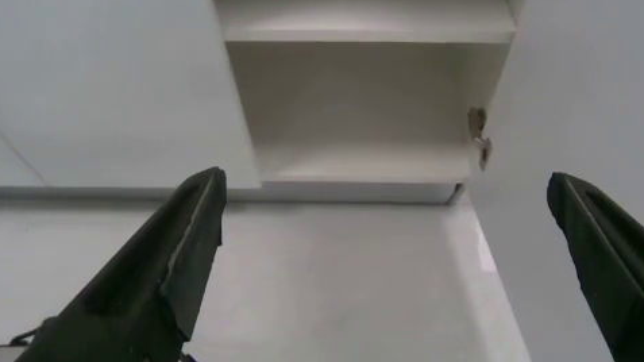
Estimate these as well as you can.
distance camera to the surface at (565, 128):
17.9 in.
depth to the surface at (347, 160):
30.8 in.
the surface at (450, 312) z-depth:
28.2 in.
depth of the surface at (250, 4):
23.4 in.
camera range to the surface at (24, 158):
32.8 in.
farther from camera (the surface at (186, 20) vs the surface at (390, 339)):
The surface at (390, 339).
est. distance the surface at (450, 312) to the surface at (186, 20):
23.1 in.
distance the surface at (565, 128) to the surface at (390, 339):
16.8 in.
